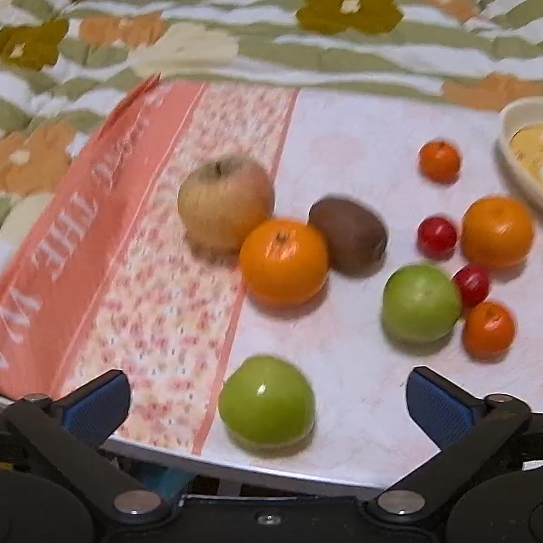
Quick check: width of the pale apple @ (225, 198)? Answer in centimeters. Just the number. 7.4
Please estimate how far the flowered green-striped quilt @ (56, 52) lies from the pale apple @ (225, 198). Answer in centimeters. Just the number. 91.0
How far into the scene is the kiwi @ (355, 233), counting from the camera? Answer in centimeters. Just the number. 30.5
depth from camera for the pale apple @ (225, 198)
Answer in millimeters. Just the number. 302
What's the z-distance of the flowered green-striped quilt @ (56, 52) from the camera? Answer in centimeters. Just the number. 89.9
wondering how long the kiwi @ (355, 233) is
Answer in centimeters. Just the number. 6.3
